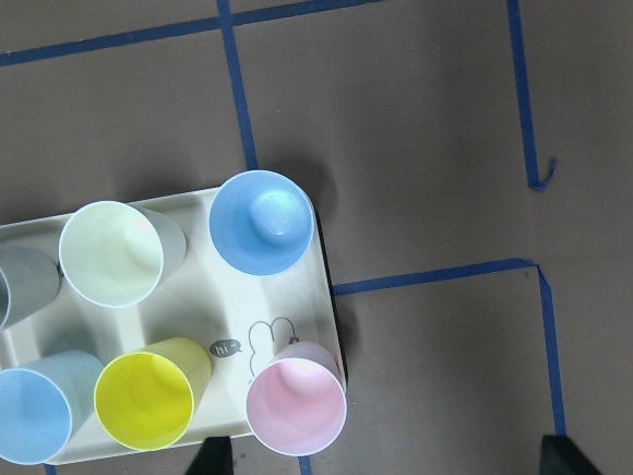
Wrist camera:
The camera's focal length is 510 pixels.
**Which way is the paper cup near 148,392 from the fingertips, left or right, and how far? Roughly is fine.**
7 in to the left

**Which way, and how far, should the hand shift sideways to be centered on the pale blue cup near 42,393? Roughly is fine.**
11 in to the left

**What about the pink cup near 297,401, within 6 in of the jaw tips?**
No

**How far does the camera sit from the pale blue cup near 42,393? Roughly is fine.**
Around 16 in

